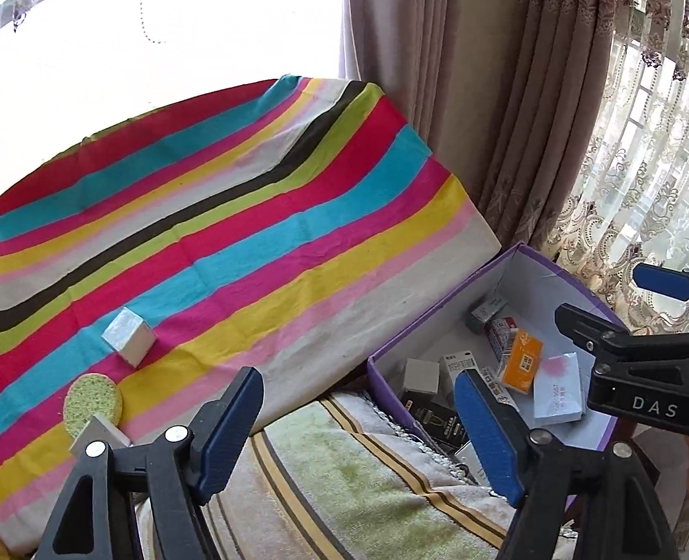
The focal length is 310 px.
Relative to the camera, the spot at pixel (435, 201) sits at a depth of 17.2 inches.
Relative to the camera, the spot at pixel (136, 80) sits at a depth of 17.2 inches.
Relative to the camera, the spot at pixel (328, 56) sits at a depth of 25.7 inches.
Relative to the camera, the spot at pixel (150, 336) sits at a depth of 10.6 inches.
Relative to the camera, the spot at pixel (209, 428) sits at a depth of 3.0 inches.
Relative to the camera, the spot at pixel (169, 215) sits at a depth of 17.4 inches.
